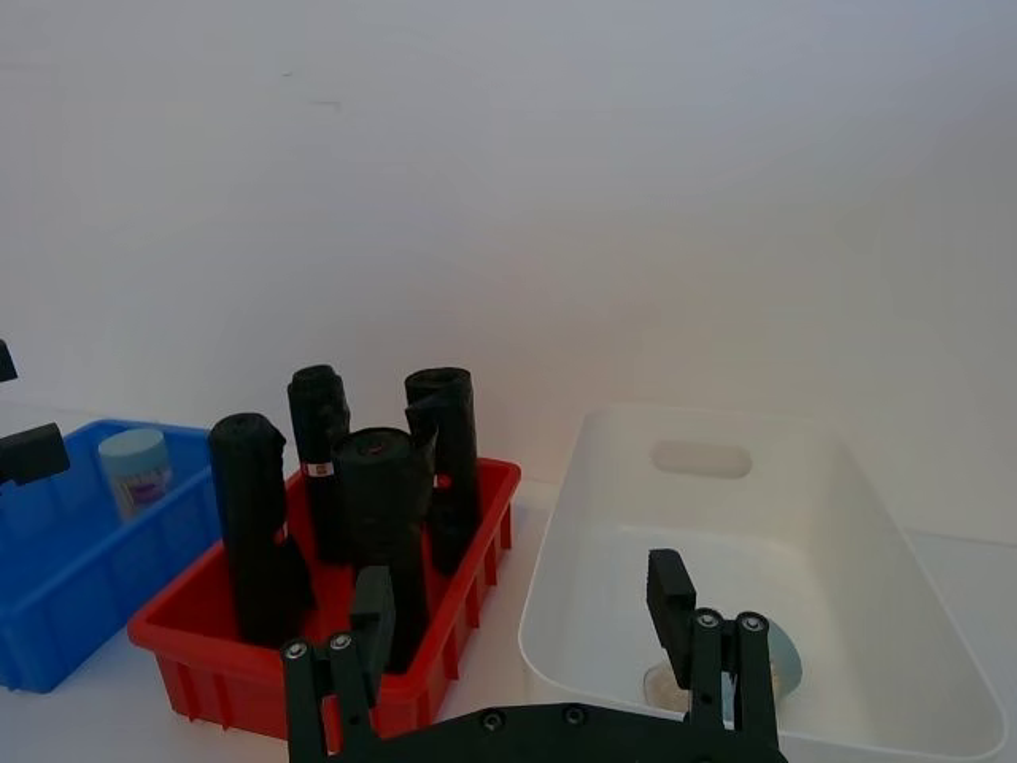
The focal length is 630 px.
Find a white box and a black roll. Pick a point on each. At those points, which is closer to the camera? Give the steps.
White box: pixel (782, 531), depth ≈ 51.0 cm
Black roll: pixel (270, 579), depth ≈ 39.6 cm
Comparison: 39.6 < 51.0
Closer: black roll
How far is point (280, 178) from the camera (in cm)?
58.7
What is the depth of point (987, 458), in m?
0.503
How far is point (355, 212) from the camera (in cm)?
57.9
